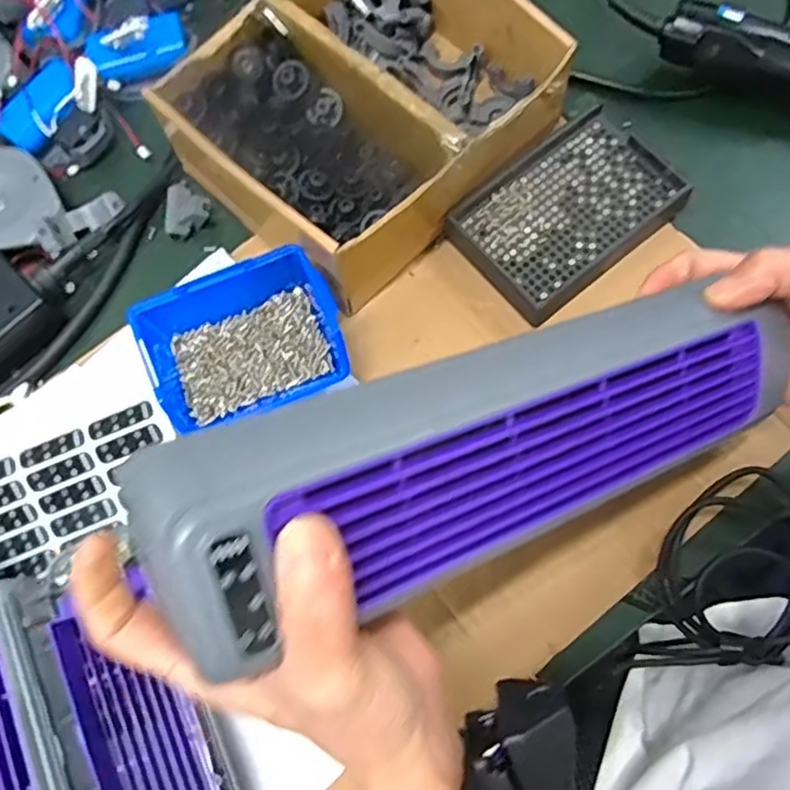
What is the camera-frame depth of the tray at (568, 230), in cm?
43.9
